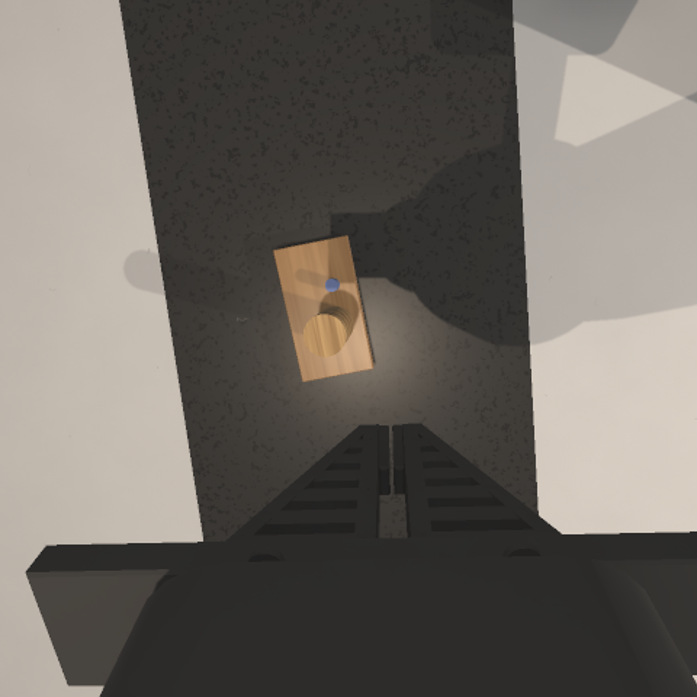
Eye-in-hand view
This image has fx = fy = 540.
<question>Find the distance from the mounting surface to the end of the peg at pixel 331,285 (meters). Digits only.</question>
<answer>0.010</answer>
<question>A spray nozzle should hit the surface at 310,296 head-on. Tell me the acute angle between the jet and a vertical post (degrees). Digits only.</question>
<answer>0</answer>
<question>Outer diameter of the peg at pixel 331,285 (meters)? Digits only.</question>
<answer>0.007</answer>
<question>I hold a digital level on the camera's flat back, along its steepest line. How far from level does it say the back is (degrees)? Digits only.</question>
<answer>11</answer>
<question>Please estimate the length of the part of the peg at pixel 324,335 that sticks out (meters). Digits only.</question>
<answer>0.047</answer>
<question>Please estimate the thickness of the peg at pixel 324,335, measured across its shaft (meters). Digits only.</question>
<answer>0.021</answer>
